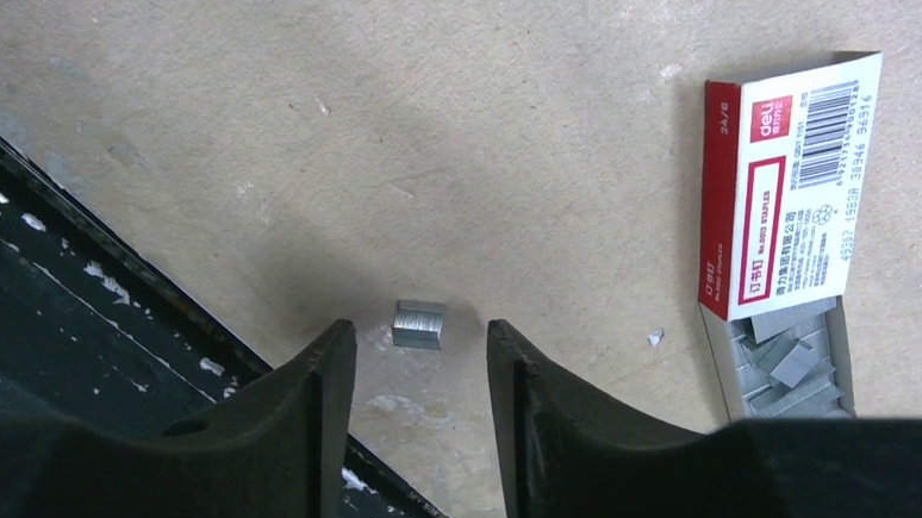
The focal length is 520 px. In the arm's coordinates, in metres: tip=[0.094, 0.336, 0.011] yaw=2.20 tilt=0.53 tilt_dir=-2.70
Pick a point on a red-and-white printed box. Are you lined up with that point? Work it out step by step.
Red-and-white printed box: pixel (790, 119)
Where the gripper would land: (419, 321)
Gap right in the picture ~ 0.092 m
Gap up in the picture ~ 0.058 m
Picture right, in the arm's axes = (cos(yaw), sin(yaw)) = (cos(2.20), sin(2.20)) = (-0.589, 0.808)
Picture up, in the arm's axes = (-sin(yaw), cos(yaw)) = (-0.808, -0.589)
Move = gap right * picture right + gap up * picture up = 0.092 * (-0.589, 0.808) + 0.058 * (-0.808, -0.589) = (-0.101, 0.040) m
Goal = tip + move = (0.094, 0.336) + (-0.101, 0.040) = (-0.007, 0.376) m
Distance to move = sqrt((-0.101)**2 + 0.040**2) = 0.109 m
Lined up (within 0.02 m)? 0.109 >= 0.02, so no
